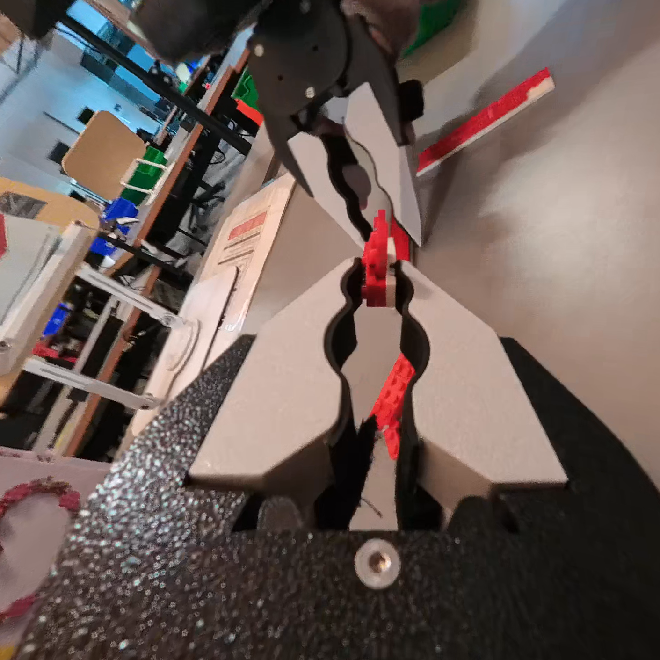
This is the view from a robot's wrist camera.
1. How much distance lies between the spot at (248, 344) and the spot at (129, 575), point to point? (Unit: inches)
About 1.9in.
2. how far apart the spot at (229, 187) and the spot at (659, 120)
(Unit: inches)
About 183.7in.
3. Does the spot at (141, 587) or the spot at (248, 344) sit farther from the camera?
The spot at (248, 344).
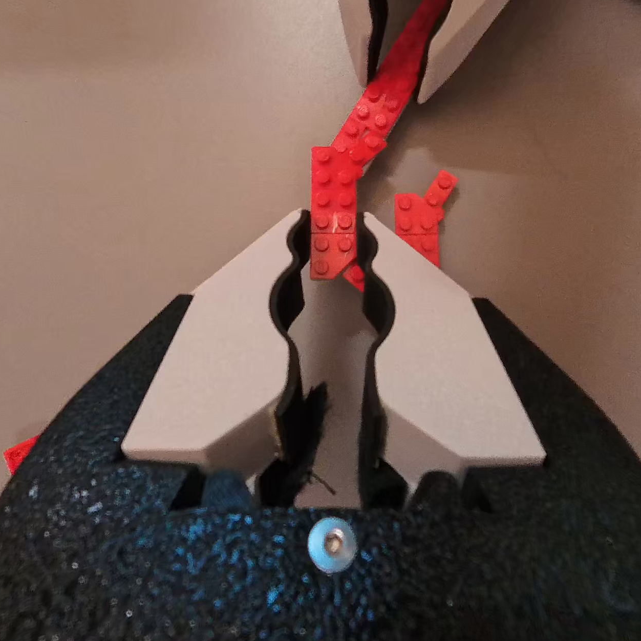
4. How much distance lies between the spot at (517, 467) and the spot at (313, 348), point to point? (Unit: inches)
About 4.5in.
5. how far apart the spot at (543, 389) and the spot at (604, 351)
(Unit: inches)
About 4.1in.
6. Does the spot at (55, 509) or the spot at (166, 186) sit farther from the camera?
The spot at (166, 186).
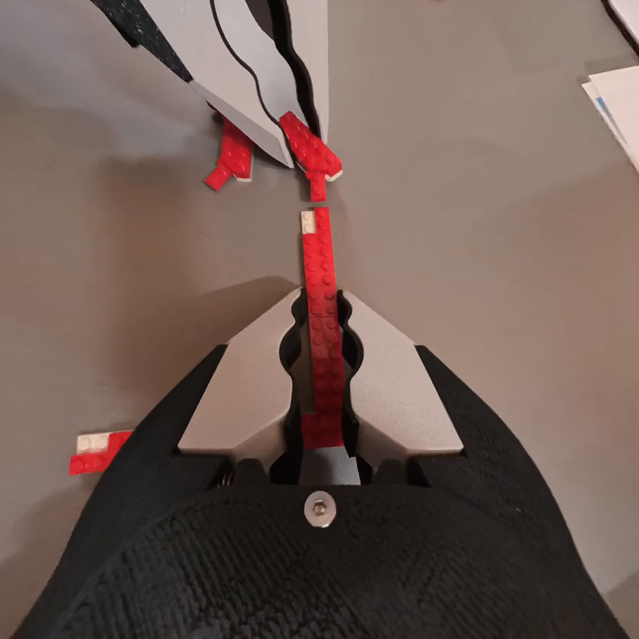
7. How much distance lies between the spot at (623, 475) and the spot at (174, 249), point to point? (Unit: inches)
About 10.8in.
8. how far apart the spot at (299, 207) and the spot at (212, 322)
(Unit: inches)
About 3.3in.
